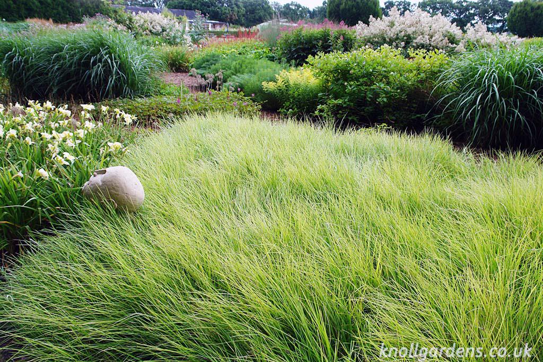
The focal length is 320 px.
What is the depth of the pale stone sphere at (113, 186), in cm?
168.9
